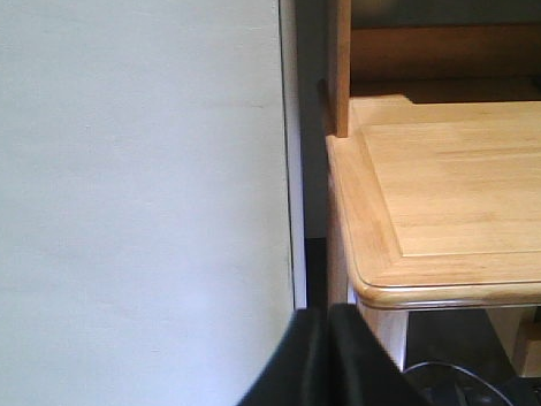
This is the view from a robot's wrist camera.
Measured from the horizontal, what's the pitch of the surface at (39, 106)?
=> 89 degrees.
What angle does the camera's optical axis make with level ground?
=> 30 degrees.
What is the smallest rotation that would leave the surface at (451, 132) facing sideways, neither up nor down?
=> 90 degrees.
